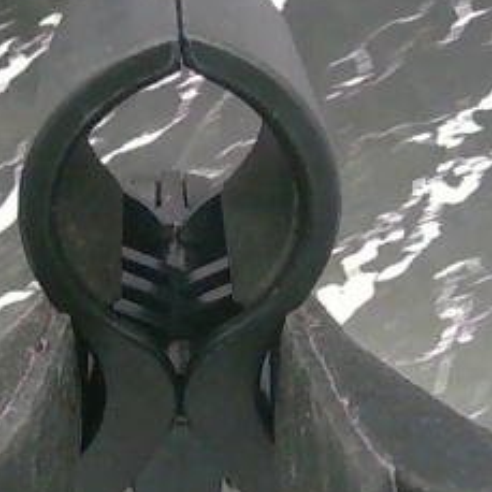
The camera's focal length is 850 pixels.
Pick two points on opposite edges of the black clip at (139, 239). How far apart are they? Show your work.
Physical size ~ 4.2 cm
Edges: (23, 246), (336, 228)
Size in pixels = sqrt((336 - 23)**2 + (246 - 228)**2) = 314 px
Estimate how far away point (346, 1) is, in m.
0.447
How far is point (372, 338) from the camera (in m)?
0.383
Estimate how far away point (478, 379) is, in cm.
37.8
